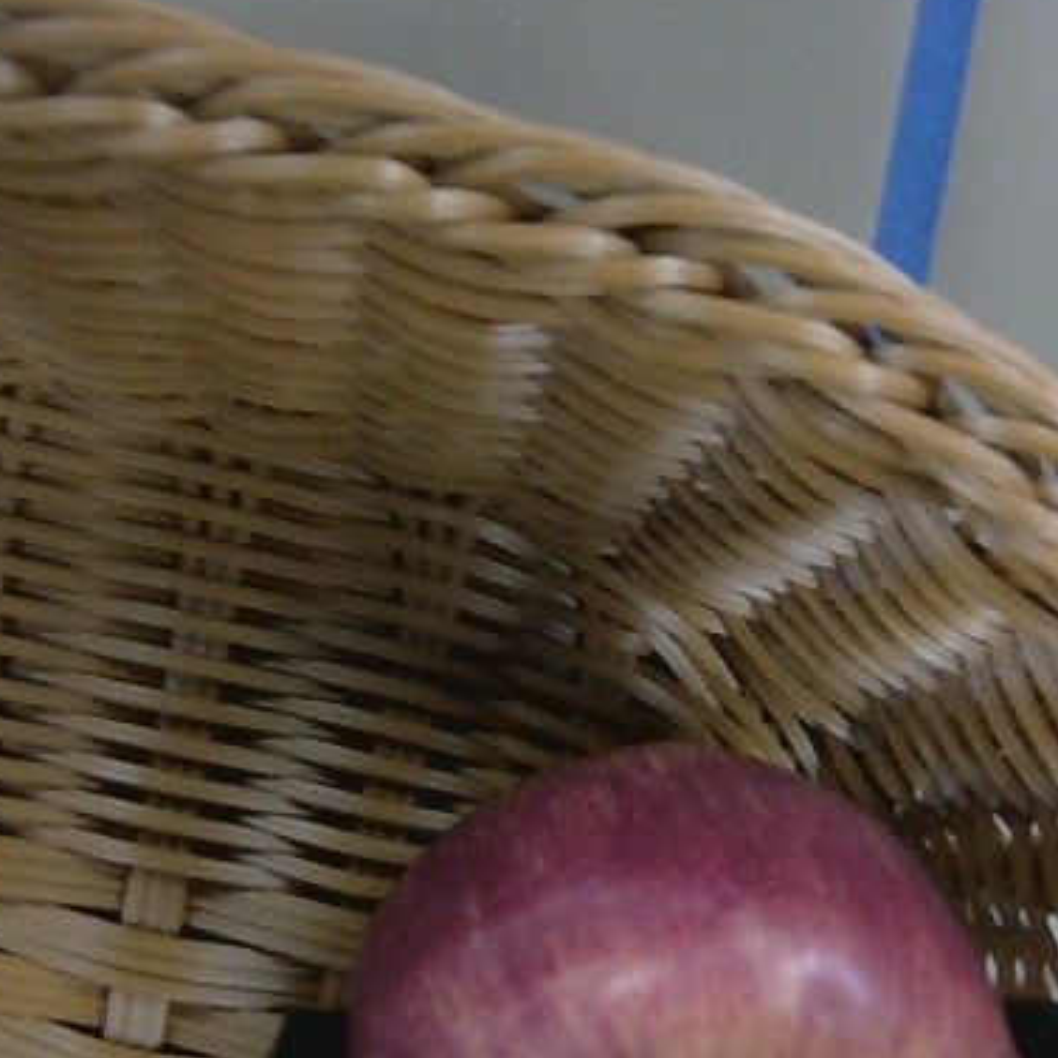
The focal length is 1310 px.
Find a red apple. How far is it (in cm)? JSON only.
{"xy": [682, 1022], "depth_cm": 12.3}
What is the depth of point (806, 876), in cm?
13.2
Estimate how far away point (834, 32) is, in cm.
20.7
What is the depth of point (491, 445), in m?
0.176
